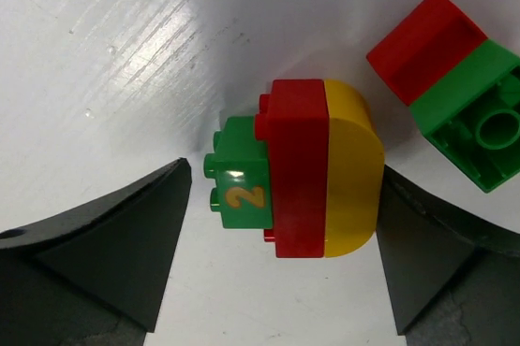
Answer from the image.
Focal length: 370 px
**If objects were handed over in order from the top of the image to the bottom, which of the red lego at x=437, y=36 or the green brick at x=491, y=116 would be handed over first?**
the red lego

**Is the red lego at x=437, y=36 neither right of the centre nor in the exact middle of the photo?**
no

